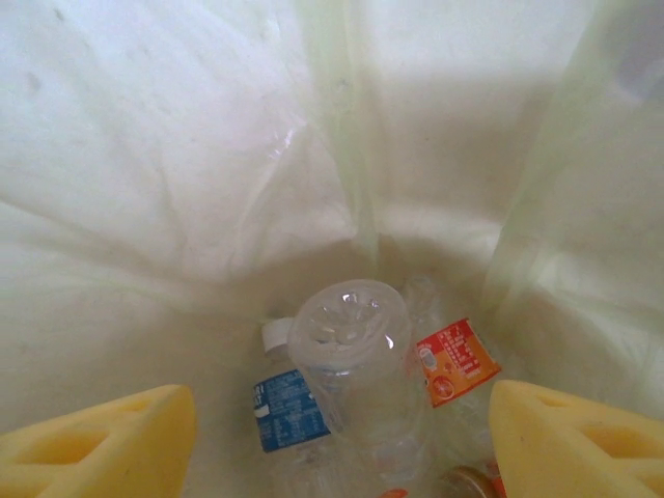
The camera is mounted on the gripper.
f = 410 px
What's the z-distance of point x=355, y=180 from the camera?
Around 192 mm.
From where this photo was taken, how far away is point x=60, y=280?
Roughly 160 mm from the viewpoint.
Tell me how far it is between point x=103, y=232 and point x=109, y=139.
I get 41 mm.
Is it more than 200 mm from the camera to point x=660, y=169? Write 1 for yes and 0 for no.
0
